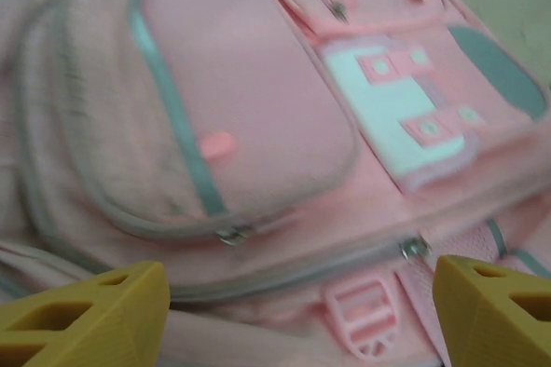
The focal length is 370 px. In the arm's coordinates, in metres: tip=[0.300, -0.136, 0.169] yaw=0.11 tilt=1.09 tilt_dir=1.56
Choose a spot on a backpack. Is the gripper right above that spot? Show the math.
Backpack: at (291, 123)
Where the gripper would land: (254, 333)
Offset right in the image ≈ 0.010 m
Offset up in the image ≈ 0.107 m
Image right, in the arm's axes = (cos(yaw), sin(yaw)) = (cos(0.11), sin(0.11)) = (0.994, 0.110)
Image up, in the arm's axes = (-sin(yaw), cos(yaw)) = (-0.110, 0.994)
Move = offset right × image right + offset up × image up = 0.010 × (0.994, 0.110) + 0.107 × (-0.110, 0.994) = (-0.002, 0.107) m
Goal = tip + move = (0.300, -0.136) + (-0.002, 0.107) = (0.298, -0.029) m
Length of the move = √((-0.002)² + 0.107²) = 0.107 m
Lined up (within 0.02 m)? 0.107 ≥ 0.02, so no
